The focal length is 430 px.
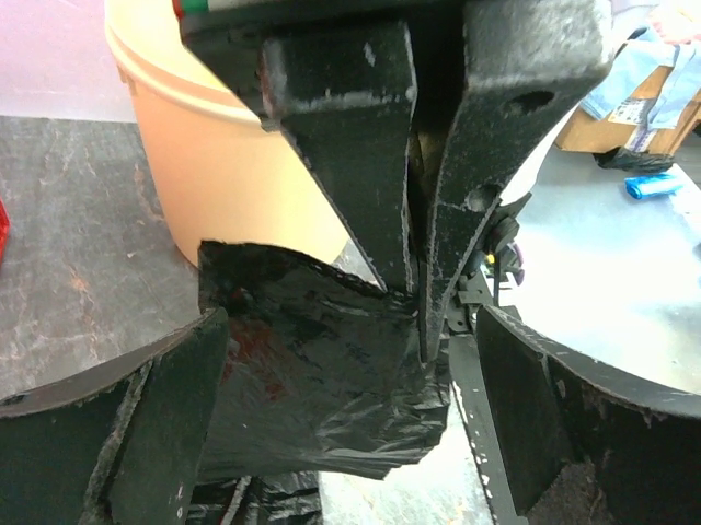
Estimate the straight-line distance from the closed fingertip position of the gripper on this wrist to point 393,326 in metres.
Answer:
0.019

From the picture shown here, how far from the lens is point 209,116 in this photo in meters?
0.274

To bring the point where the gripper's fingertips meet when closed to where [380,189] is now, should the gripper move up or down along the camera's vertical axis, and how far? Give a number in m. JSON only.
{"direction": "up", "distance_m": 0.035}

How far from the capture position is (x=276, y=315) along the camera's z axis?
0.460 ft

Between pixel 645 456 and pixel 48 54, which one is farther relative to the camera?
pixel 48 54

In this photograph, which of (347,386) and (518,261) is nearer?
(347,386)

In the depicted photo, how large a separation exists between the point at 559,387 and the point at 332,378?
82 mm

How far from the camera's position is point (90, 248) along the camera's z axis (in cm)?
45.7

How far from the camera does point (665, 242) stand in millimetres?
653

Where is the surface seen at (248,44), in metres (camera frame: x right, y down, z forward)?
(-0.016, -0.033, 0.064)

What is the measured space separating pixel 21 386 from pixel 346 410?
0.352 meters

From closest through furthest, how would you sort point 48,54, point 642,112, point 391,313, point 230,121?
point 391,313, point 230,121, point 48,54, point 642,112

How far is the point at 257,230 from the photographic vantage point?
372mm

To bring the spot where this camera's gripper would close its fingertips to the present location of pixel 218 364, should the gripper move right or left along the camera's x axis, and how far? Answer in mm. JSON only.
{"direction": "left", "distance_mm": 43}

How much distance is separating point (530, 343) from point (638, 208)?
72.5cm

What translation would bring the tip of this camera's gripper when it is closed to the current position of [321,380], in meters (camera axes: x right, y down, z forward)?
(-0.011, 0.022, 0.004)

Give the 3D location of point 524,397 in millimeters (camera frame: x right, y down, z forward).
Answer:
(42, 34, 108)

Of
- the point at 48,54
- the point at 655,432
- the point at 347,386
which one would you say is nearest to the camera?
the point at 655,432

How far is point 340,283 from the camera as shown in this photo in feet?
0.420

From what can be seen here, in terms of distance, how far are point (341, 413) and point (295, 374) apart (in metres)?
0.025

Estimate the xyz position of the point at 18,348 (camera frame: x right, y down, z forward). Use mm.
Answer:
(-305, 76, 382)

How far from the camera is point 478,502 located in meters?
0.380

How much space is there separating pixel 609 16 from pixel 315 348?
0.387 ft

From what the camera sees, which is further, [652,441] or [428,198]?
[428,198]

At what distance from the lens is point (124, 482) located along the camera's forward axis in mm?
83

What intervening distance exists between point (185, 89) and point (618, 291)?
22.43 inches

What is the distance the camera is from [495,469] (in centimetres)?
40.1
